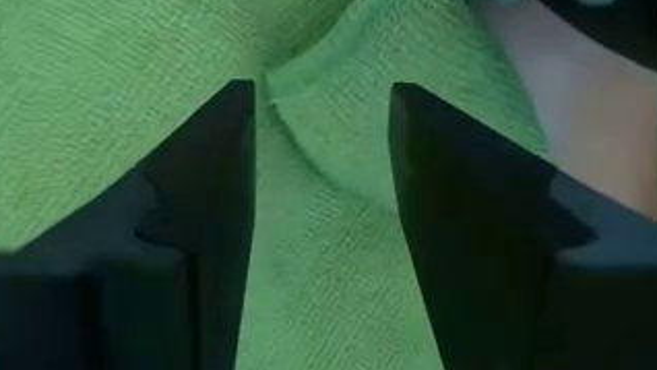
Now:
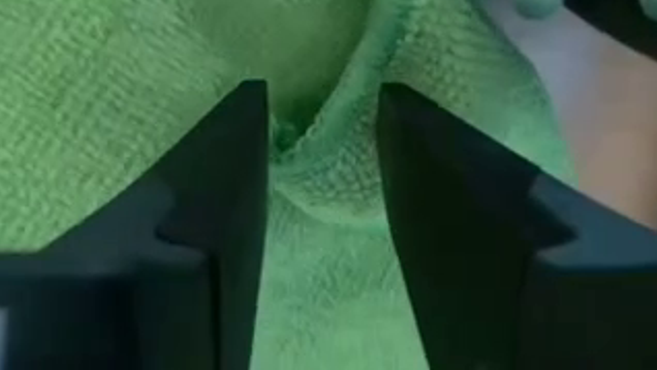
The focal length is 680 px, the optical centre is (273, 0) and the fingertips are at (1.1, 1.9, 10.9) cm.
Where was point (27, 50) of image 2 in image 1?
[126, 29]
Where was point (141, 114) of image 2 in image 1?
[207, 75]
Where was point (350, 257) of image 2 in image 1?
[364, 214]
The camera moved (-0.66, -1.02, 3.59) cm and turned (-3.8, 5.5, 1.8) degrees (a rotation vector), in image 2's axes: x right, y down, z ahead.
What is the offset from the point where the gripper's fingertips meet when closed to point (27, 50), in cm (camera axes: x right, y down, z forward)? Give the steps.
Match in image 1: (126, 29)
Lens distortion: small
With the camera's turn undone = (126, 29) rotated by (3.8, -5.5, -1.8) degrees = (56, -10)
Shift in y = -10 − 50 = -60 px
Pixels from centre = -10 − 0 = -10 px
Depth = (focal length × move down − pixels from centre × move ahead) ÷ shift = (680 × (-1.02) − (-10) × 3.59) ÷ (-60) = (-693.6 − (-35.9)) ÷ (-60) = -657.7 ÷ (-60) = 11.0 cm
Right of the camera = (x − centre x) × depth ÷ focal length = (27 − 273) × 11.0 ÷ 680 = -4.0 cm
Down from the camera = (y − centre y) × depth ÷ focal length = (50 − 0) × 11.0 ÷ 680 = 0.8 cm
From the fingertips = (right, down, depth) − fingertips = (-4.0, 0.8, 11.0) − (1.1, 1.9, 10.9) = (-5.1, -1.1, 0.1) cm
Is that point where the fingertips would close? no
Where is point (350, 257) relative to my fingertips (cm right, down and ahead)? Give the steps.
Match in image 1: (364, 214)
Lens distortion: small
With the camera's turn undone = (364, 214) rotated by (3.8, -5.5, -1.8) degrees = (303, 162)
Shift in y = 162 − 257 = -95 px
Pixels from centre = 162 − 0 = 162 px
Depth = (focal length × move down − pixels from centre × move ahead) ÷ shift = (680 × (-1.02) − 162 × 3.59) ÷ (-95) = (-693.6 − 581.58) ÷ (-95) = -1275.18 ÷ (-95) = 13.4 cm
Right of the camera = (x − centre x) × depth ÷ focal length = (350 − 273) × 13.4 ÷ 680 = 1.5 cm
Down from the camera = (y − centre y) × depth ÷ focal length = (257 − 0) × 13.4 ÷ 680 = 5.1 cm
From the fingertips = (right, down, depth) − fingertips = (1.5, 5.1, 13.4) − (1.1, 1.9, 10.9) = (0.4, 3.2, 2.5) cm
Is that point where the fingertips would close? no
